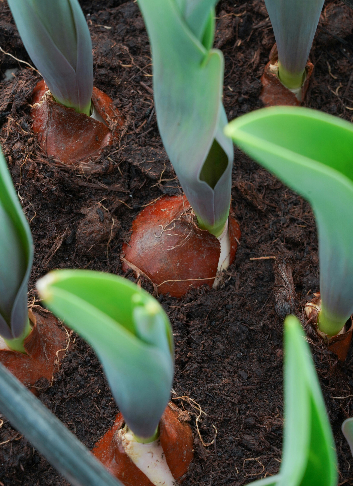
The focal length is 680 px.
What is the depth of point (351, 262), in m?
0.274
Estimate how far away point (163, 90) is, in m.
0.274
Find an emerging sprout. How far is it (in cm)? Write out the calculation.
Location: (120, 338)
Edges: (75, 270), (163, 410)
Span in pixels = √((163 − 75)² + (410 − 270)²) = 165 px
True span ≈ 5.8 cm
Depth = focal length × true span / span in pixels = 680 × 5.8 / 165 = 23.9 cm
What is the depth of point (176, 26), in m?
0.250
